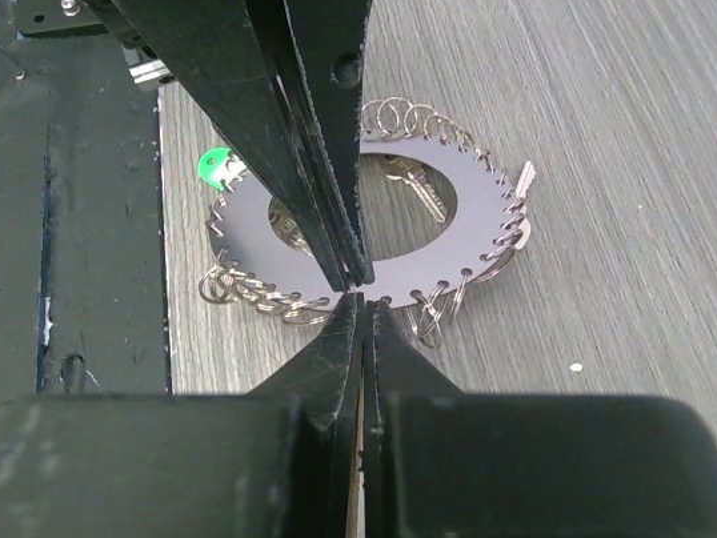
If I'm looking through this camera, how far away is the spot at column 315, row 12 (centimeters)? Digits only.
10.9
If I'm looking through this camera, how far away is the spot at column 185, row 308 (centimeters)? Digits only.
26.0
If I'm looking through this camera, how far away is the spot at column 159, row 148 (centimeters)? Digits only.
29.1
